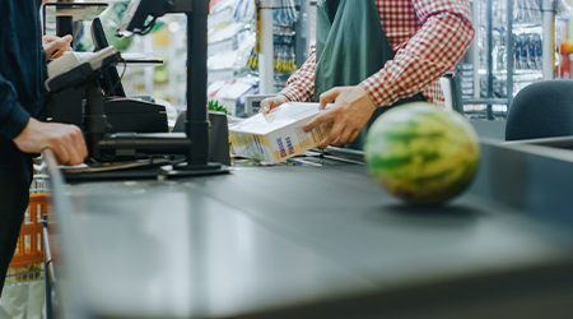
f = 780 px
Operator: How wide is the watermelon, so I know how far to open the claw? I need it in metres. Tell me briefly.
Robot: Approximately 0.22 m.
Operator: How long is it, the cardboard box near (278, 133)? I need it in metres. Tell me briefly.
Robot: It measures roughly 0.28 m.
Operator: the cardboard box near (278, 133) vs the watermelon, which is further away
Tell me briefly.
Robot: That would be the cardboard box.
